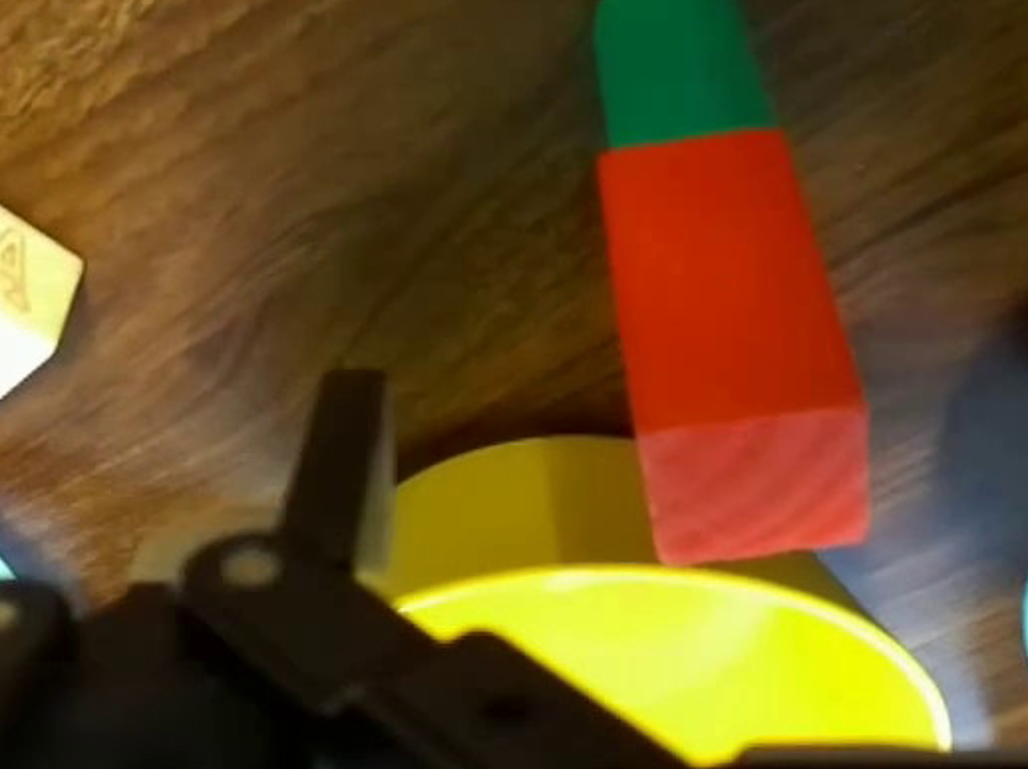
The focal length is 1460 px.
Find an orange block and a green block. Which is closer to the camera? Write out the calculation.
Orange block: pixel (754, 430), depth ≈ 18.6 cm
Green block: pixel (683, 92), depth ≈ 24.1 cm
Depths: 18.6 < 24.1
Answer: orange block
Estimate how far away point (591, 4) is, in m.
0.28
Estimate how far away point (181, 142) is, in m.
0.30
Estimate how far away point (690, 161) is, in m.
0.22
